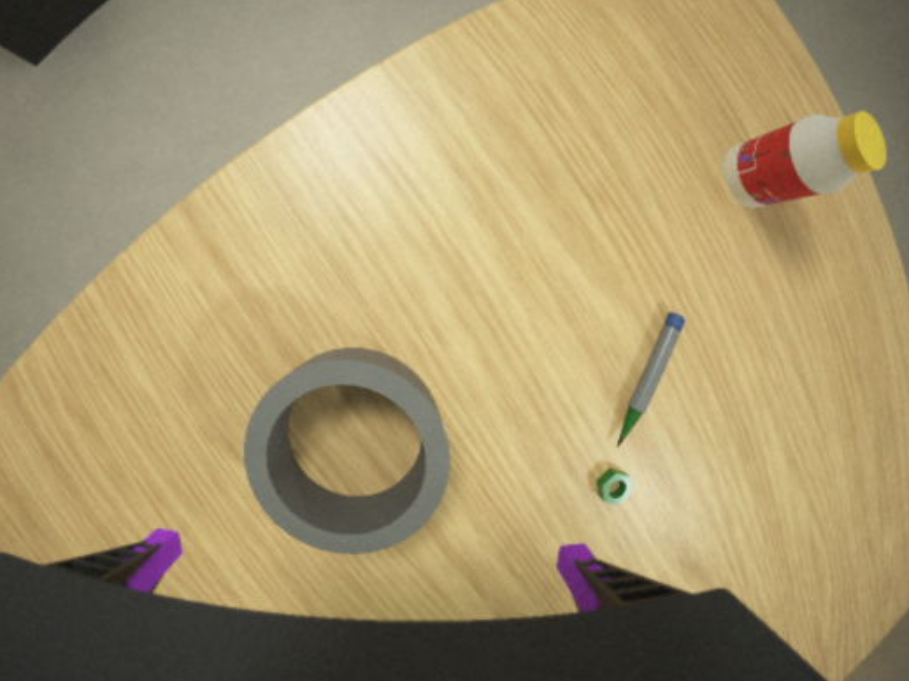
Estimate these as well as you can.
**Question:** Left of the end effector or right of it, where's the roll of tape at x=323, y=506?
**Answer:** Left, judging by the image.

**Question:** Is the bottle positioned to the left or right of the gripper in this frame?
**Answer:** Confirmed: right.

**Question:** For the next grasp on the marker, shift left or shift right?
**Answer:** I'd say right.

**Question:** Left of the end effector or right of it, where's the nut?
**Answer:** Right, that's it.

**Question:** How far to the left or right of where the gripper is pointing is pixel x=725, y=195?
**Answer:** 217 mm right to line up with pixel x=725, y=195.

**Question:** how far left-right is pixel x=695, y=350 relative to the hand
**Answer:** 192 mm right, roughly.

